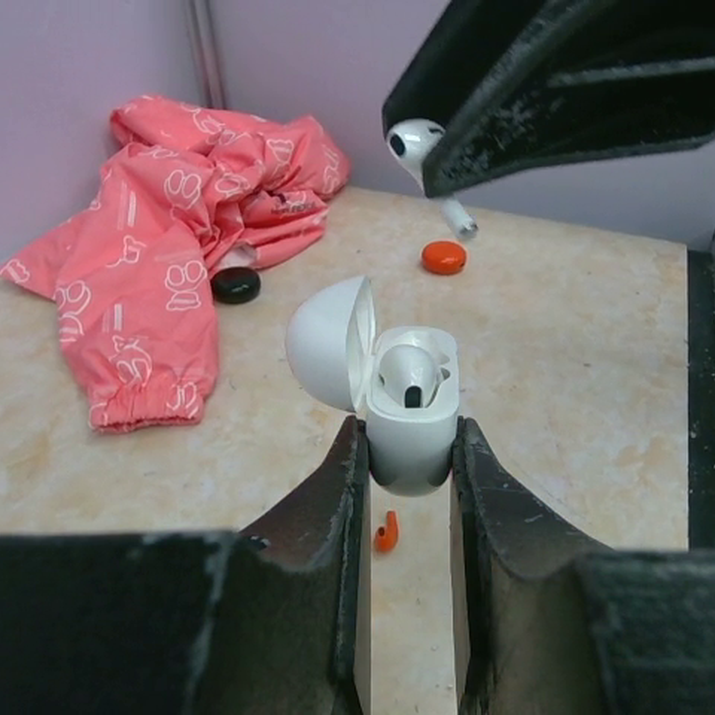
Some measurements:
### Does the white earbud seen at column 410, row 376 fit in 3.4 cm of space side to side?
Yep

